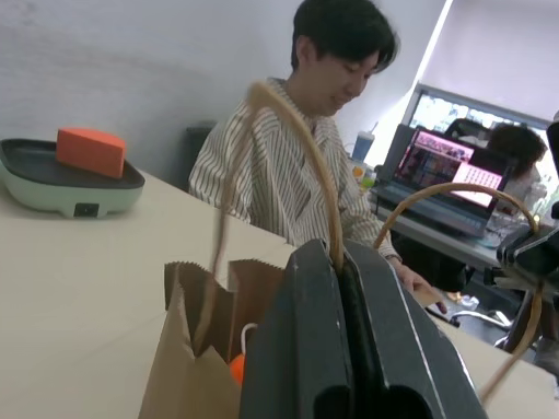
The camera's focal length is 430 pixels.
Operator: Does point column 51, row 49 fall at a range of less than 470 mm from the camera?
Robot: nope
Operator: What distance separates point column 424, row 337 from the camera (mm)? A rough figure will do. Leave out the unit.
Robot: 64
Operator: camera distance: point column 191, row 179 less than point column 11, row 189?
Robot: nope
Operator: What depth does the camera see point column 456, row 165 at (mm)? A rough figure will do. Leave out the unit.
Robot: 1246
Operator: farther from camera: point column 289, row 189 than point column 272, row 310?
Robot: yep
